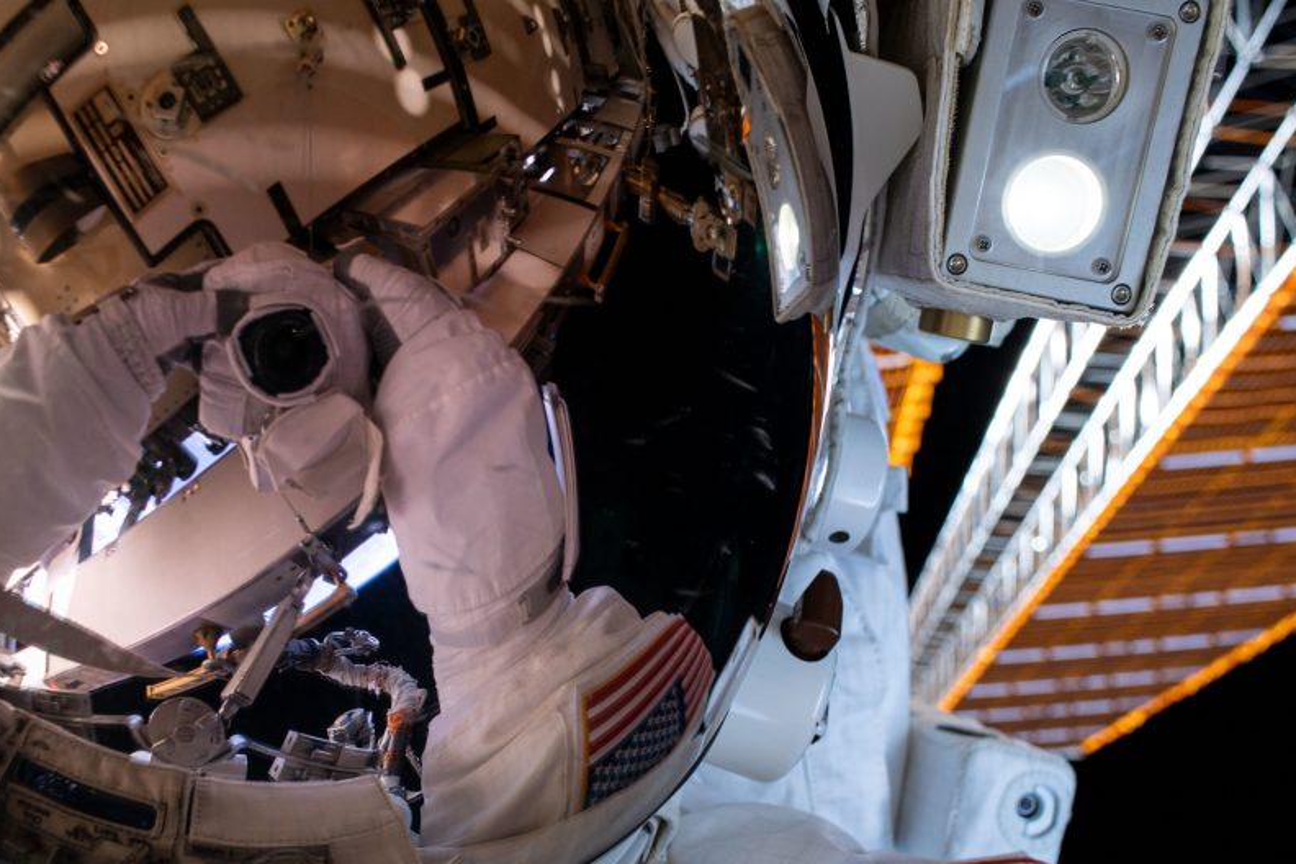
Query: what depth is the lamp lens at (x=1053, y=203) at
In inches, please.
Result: 29 inches
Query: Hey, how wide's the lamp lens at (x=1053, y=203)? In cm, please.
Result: 4 centimeters
